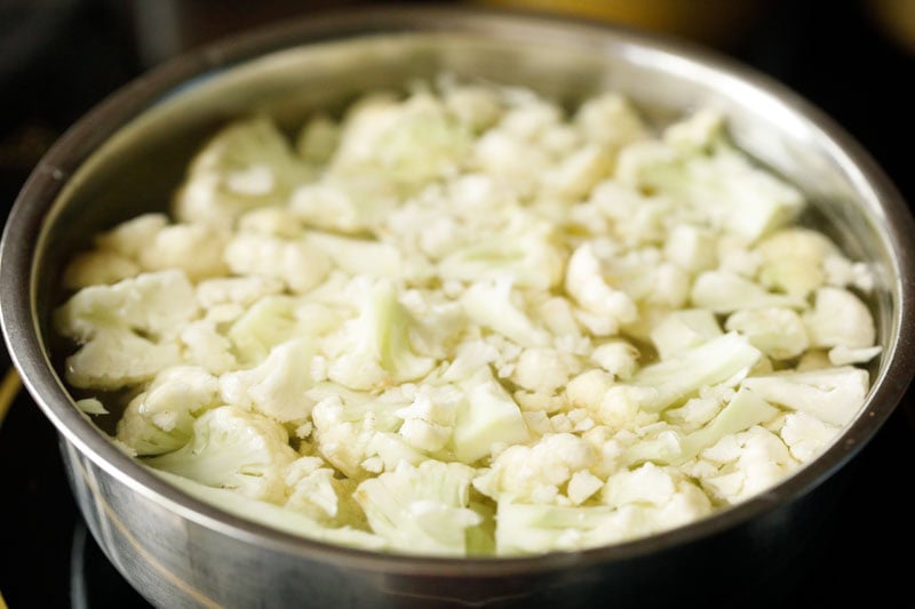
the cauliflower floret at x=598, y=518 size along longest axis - 50 mm.
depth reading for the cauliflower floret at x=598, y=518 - 373 mm.
